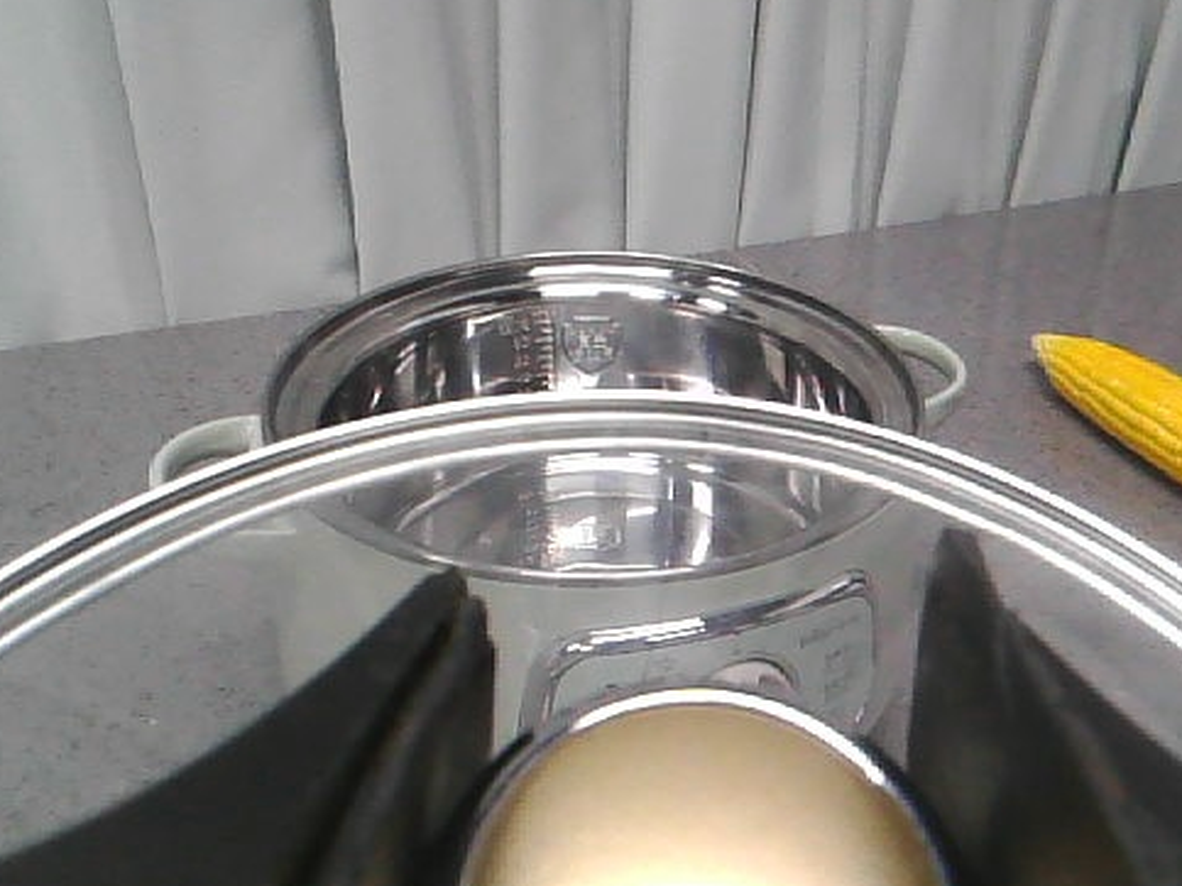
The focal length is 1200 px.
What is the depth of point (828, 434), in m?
0.189
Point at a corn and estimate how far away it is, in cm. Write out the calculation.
Pixel: (1161, 422)
Opposite edges: (1132, 454), (1181, 375)
Apparent size = √((1181 - 1132)² + (454 - 375)²) = 93 px
Actual size ≈ 5.1 cm
Distance from the camera = focal length · actual size / apparent size = 1200 · 5.1 / 93 = 65.8 cm
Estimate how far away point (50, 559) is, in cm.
15.5
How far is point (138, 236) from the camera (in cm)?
71.1
